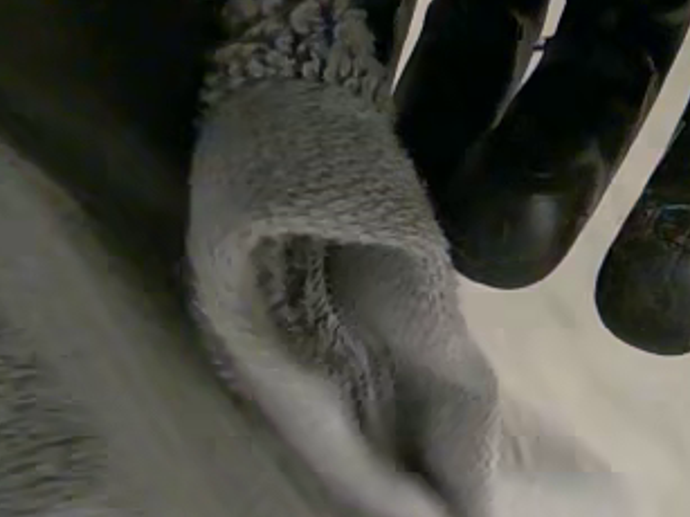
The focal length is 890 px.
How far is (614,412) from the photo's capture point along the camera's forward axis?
0.54m

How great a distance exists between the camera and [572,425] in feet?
1.79

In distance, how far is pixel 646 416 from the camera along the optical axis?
20.84 inches

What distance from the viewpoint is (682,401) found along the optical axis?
20.55 inches
